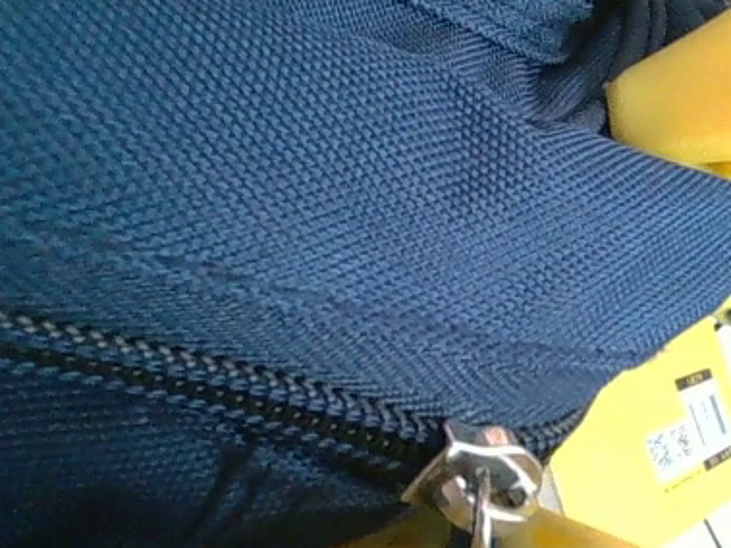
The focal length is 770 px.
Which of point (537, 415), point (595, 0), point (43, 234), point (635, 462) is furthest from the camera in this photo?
point (635, 462)

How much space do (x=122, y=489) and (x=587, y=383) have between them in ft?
0.174

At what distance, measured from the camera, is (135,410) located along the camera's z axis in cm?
8.2

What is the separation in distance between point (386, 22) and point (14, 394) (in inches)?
2.47

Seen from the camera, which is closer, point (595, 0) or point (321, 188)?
point (321, 188)

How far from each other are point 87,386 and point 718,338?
35.1 centimetres

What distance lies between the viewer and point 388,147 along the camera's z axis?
3.11 inches

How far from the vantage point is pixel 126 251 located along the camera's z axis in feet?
0.233

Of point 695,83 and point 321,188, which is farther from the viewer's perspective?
point 695,83

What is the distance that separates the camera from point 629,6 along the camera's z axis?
0.389 ft

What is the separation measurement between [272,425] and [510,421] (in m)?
0.027

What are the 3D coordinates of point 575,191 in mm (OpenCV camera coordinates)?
(23, -9, 82)

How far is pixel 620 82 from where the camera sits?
11.1 centimetres

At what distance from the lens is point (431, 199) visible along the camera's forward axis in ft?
0.255

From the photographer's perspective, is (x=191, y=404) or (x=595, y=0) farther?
(x=595, y=0)

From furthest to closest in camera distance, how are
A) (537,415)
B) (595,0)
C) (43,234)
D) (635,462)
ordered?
(635,462), (595,0), (537,415), (43,234)

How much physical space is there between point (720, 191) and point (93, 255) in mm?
73

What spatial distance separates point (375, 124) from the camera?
0.078 metres

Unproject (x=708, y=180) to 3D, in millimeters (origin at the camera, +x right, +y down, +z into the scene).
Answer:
(43, -12, 91)

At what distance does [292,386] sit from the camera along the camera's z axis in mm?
81

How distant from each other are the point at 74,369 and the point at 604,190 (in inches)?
2.32

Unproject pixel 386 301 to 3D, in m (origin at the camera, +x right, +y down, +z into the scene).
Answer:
(0.002, 0.003, 0.078)

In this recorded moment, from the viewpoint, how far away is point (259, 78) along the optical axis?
7.3 centimetres
